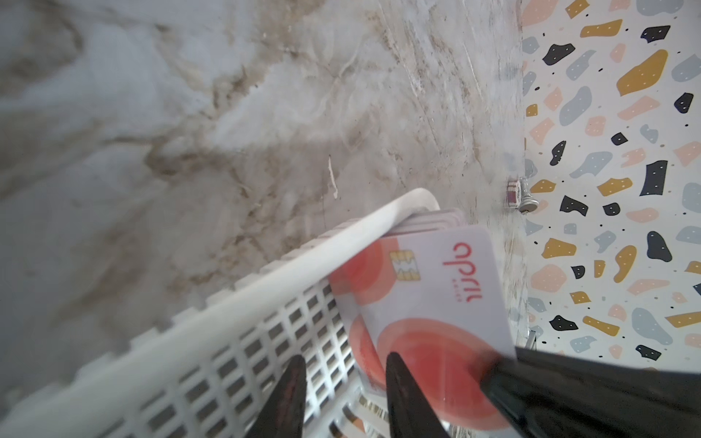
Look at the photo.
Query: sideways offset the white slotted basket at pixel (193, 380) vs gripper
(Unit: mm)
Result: Left by 46 millimetres.
